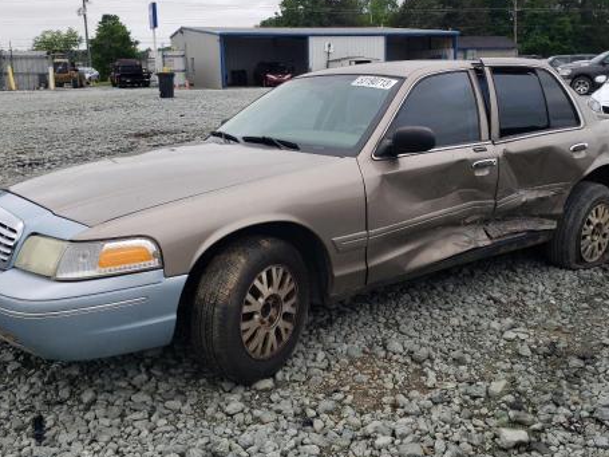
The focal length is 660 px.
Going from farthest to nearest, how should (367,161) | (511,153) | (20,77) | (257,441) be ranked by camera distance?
(20,77) → (511,153) → (367,161) → (257,441)

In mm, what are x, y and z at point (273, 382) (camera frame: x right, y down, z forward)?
(-154, 781, 3419)

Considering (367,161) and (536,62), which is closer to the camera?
(367,161)

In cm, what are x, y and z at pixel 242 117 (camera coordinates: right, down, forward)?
(-43, -77, 459)

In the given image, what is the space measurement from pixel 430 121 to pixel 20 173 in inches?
270

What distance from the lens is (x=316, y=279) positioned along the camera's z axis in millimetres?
3620

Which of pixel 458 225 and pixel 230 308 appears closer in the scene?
pixel 230 308

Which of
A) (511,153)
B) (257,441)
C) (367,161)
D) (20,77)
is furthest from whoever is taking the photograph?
(20,77)

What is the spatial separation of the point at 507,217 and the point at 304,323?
1719mm

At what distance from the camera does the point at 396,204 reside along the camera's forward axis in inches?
146

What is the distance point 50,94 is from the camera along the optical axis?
31.5m

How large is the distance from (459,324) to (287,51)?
4527 cm

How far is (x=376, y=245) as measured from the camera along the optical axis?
3.66 m

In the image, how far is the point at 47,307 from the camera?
2845 millimetres

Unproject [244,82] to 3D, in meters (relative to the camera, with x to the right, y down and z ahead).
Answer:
(-4.03, -9.80, 44.22)

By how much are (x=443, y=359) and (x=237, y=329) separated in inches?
47.9

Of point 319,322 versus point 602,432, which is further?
point 319,322

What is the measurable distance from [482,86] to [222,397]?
265 centimetres

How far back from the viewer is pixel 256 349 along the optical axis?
130 inches

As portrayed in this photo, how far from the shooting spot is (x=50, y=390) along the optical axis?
11.0 feet

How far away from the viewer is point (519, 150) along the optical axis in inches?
173

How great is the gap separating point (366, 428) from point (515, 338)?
52.1 inches

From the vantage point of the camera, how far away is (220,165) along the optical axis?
3.60 m
